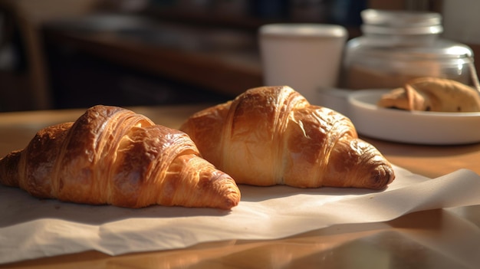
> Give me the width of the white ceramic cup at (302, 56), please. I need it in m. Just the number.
0.077
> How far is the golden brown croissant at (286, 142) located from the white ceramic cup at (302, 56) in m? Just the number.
0.237
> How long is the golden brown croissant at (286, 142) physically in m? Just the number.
0.146
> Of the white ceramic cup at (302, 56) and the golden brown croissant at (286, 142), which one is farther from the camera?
white ceramic cup
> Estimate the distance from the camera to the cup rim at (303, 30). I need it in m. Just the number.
0.876
